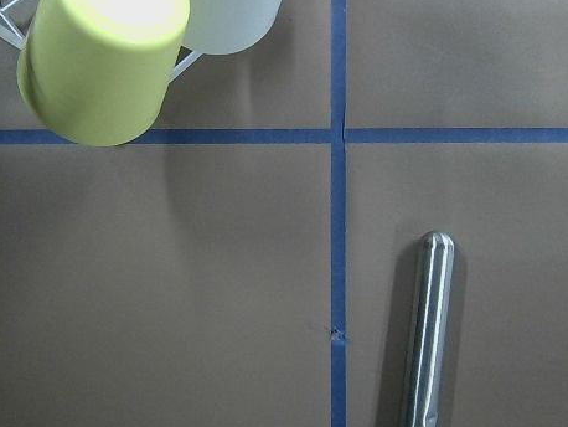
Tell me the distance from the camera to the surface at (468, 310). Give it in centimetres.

39.2 centimeters

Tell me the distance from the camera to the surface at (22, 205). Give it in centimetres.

38.0 centimeters

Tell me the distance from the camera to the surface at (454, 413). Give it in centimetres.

39.2 centimeters

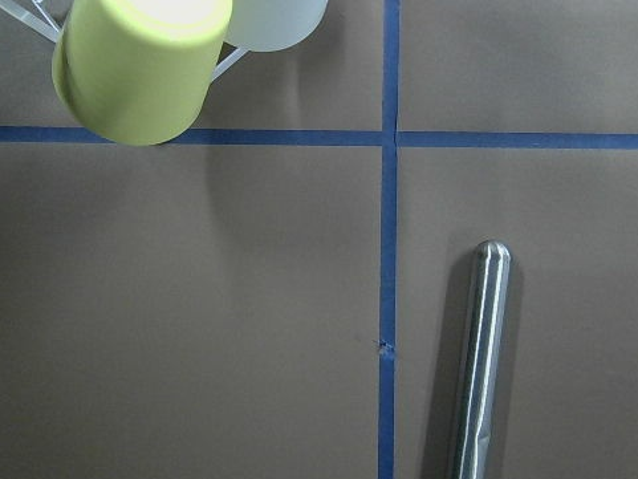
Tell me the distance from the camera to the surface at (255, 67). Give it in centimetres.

38.8 centimeters

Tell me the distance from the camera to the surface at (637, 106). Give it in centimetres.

39.1 centimeters

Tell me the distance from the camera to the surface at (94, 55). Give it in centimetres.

25.0 centimeters

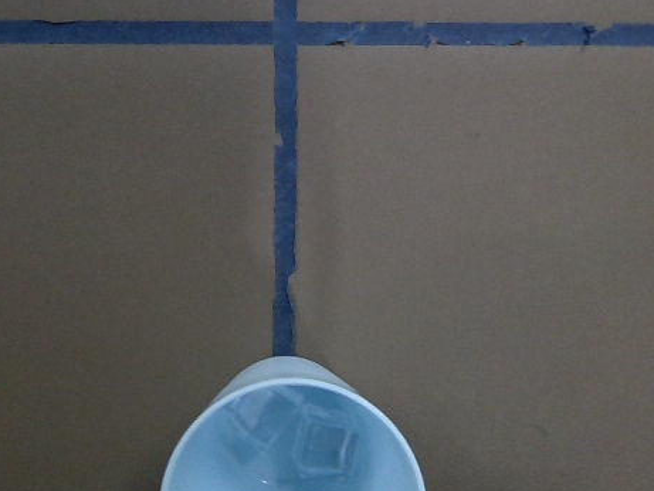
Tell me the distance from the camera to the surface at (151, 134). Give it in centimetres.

26.6 centimeters

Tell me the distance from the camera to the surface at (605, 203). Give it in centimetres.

28.2 centimeters

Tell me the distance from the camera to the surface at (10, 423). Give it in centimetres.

26.6 centimeters

